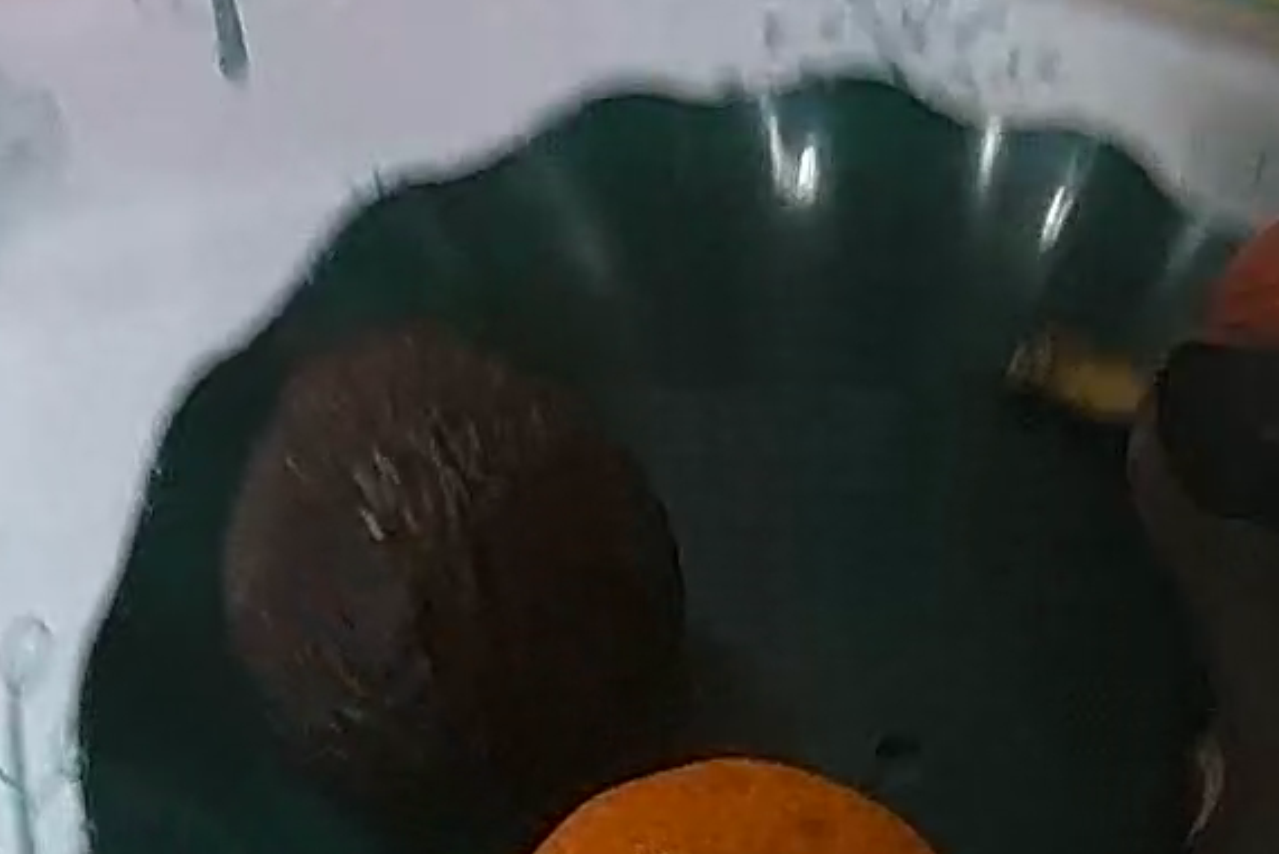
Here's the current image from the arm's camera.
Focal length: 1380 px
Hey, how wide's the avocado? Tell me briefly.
I'd say 6 cm.
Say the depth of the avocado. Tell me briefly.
I'd say 16 cm.
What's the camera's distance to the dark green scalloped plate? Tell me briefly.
23 cm, roughly.
